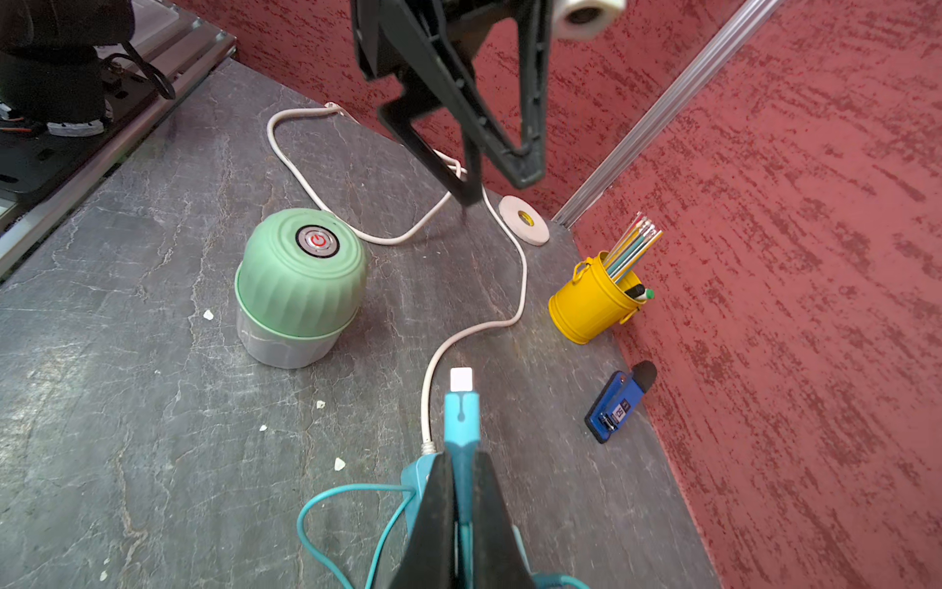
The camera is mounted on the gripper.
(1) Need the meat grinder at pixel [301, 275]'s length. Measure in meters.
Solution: Roughly 0.125 m.
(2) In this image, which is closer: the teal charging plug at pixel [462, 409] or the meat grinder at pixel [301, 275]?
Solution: The teal charging plug.
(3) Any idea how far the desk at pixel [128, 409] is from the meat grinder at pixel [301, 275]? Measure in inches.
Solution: Roughly 5.6 in.
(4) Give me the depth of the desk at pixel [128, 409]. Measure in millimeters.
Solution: Roughly 218 mm.
